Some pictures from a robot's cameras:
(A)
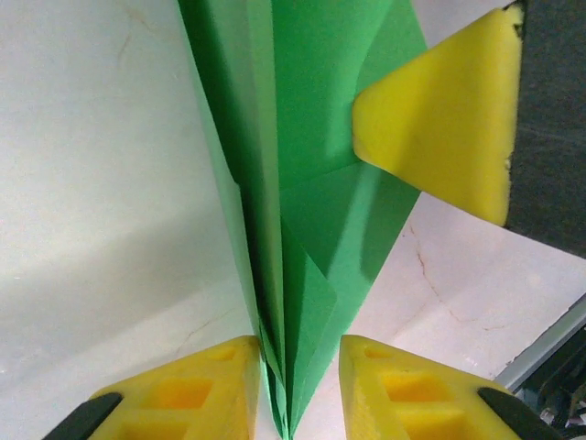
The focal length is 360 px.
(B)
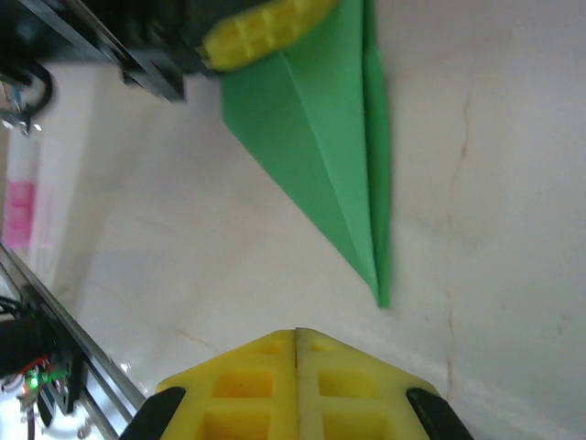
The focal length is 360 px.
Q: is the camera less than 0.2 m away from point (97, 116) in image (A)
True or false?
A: True
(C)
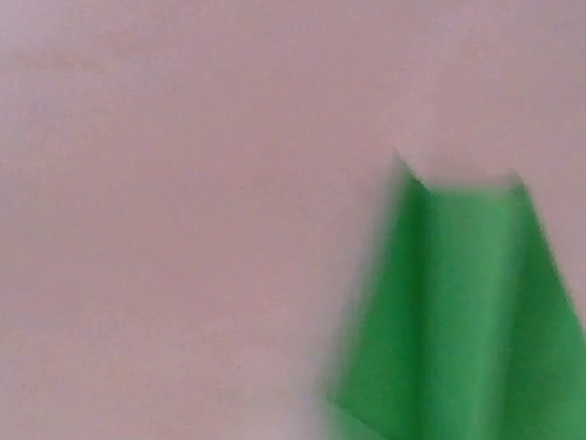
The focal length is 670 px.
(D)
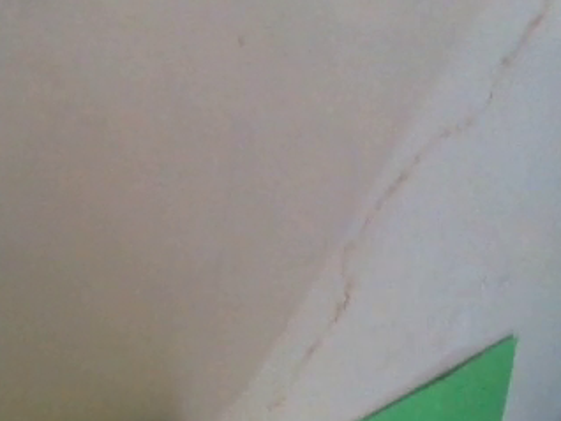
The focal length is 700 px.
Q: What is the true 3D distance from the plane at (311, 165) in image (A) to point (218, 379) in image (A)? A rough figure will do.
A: 0.05 m
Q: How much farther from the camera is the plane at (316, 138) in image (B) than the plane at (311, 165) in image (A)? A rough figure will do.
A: 0.07 m
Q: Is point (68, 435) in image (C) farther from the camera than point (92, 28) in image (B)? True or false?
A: True
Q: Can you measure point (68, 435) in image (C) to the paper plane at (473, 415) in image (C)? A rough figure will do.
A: 0.15 m
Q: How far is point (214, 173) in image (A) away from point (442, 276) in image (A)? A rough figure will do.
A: 0.13 m
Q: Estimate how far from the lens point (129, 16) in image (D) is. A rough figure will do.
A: 0.07 m
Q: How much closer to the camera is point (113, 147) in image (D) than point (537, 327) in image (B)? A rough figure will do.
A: 0.03 m
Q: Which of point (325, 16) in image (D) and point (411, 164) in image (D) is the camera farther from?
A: Point (411, 164) in image (D)
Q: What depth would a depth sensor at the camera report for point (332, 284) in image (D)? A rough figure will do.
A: 0.11 m
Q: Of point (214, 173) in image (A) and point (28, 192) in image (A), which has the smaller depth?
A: Point (28, 192) in image (A)
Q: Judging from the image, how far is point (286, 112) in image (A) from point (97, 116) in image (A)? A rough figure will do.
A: 0.05 m
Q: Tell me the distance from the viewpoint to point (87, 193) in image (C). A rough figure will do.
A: 0.26 m
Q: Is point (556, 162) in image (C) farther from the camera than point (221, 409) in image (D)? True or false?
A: True
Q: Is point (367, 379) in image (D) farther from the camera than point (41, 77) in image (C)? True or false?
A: False
